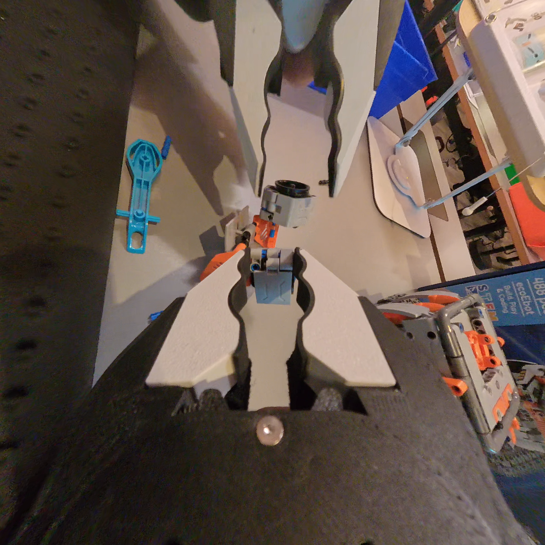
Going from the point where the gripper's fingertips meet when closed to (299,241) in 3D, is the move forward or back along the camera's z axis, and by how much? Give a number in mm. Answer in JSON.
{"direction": "forward", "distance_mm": 115}

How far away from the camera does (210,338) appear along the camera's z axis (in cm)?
7.5

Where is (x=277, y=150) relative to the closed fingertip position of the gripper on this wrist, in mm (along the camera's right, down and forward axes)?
(6, -138, 135)

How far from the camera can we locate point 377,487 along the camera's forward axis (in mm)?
42

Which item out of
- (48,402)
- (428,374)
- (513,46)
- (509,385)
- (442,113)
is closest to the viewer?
(428,374)

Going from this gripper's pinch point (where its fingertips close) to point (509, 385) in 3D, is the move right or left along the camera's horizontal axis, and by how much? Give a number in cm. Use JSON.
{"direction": "right", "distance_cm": 19.2}

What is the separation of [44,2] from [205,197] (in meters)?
0.17

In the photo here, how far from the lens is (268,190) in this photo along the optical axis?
0.18 m

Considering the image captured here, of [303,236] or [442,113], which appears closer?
[303,236]

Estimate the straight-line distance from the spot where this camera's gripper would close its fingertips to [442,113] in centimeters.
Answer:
280.0

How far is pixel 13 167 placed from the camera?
0.13 meters

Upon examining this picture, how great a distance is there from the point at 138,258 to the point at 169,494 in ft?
0.55

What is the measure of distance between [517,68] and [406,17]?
0.841ft

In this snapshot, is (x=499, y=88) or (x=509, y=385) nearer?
(x=509, y=385)

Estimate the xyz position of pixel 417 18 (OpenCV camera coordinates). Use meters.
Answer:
(1.261, -2.214, 1.989)

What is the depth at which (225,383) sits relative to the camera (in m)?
0.07

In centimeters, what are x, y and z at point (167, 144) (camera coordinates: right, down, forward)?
(-9.4, -11.4, 20.5)

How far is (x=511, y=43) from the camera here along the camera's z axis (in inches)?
11.11

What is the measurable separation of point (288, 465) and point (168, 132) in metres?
0.26

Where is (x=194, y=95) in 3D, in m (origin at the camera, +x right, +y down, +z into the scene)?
(-0.082, -0.187, 0.241)

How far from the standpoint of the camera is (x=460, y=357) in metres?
0.15

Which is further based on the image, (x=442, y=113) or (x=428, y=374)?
(x=442, y=113)

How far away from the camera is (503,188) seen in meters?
1.34

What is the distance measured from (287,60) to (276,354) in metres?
0.24

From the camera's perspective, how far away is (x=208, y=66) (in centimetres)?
26.1

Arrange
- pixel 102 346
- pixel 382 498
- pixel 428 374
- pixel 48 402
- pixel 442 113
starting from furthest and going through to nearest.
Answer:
1. pixel 442 113
2. pixel 102 346
3. pixel 48 402
4. pixel 428 374
5. pixel 382 498

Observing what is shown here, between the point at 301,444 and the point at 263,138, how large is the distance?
16.0 centimetres
